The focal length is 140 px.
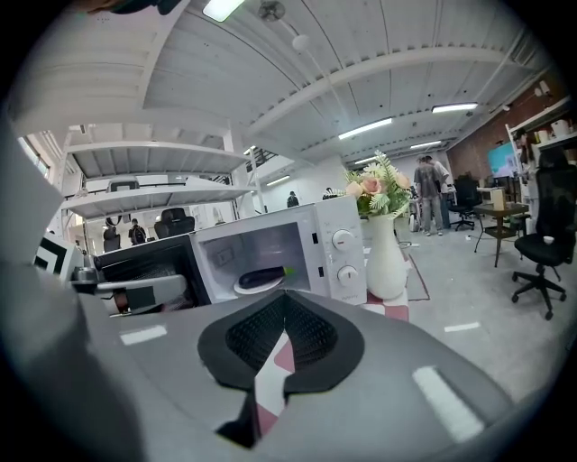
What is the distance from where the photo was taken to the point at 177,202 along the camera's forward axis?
1293 mm

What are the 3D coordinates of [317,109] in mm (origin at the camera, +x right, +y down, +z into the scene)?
(579, -2245, 2133)

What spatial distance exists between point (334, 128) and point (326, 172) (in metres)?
1.619

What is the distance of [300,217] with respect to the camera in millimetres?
284

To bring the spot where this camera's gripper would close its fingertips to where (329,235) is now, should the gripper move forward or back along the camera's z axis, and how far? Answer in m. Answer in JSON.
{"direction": "forward", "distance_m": 0.142}

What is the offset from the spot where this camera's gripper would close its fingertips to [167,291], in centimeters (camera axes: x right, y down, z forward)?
(-12.1, 1.6, 0.1)

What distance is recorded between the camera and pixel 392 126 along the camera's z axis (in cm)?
263.4

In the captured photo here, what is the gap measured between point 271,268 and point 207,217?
199.98 inches

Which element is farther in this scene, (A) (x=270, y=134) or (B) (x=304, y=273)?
(A) (x=270, y=134)

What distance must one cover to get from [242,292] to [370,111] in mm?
3757

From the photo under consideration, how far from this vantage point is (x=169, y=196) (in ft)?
3.340

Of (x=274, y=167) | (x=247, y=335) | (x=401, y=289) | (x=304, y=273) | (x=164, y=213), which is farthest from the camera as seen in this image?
(x=274, y=167)

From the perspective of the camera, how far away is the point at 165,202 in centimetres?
115.3

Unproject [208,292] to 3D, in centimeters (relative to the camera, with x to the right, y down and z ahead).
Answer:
(-22.5, 19.1, 33.2)

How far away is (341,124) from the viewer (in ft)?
8.978

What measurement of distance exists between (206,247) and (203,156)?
140.5cm

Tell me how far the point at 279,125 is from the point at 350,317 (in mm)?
3268

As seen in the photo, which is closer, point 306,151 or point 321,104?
point 321,104

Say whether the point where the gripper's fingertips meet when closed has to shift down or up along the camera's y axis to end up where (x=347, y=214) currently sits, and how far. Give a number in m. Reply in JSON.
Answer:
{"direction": "up", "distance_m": 0.074}

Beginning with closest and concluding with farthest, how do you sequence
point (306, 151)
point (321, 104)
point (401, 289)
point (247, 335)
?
point (247, 335)
point (401, 289)
point (321, 104)
point (306, 151)

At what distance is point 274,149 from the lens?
304.0 centimetres

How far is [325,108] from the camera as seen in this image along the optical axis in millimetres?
2122

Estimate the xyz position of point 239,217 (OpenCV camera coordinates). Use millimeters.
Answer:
(-754, -134, 2044)

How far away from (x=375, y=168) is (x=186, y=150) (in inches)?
60.50

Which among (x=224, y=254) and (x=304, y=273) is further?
(x=224, y=254)

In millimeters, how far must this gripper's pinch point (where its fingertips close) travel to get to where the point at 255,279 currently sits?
276

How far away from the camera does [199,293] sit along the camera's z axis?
0.308 m
